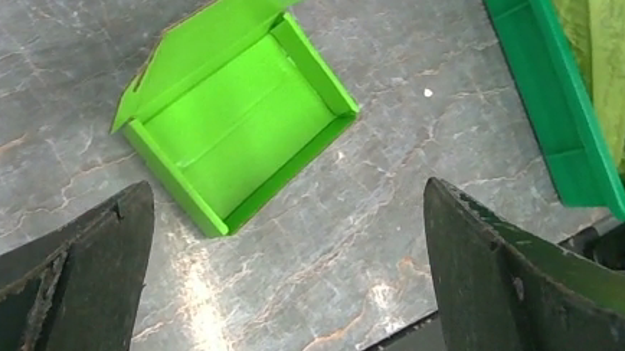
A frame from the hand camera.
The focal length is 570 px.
Distance, please: fingertips to the box at column 234, row 102.
1) 88.0 in 2) 8.4 in 3) 40.3 in 4) 18.4 in
-> 2
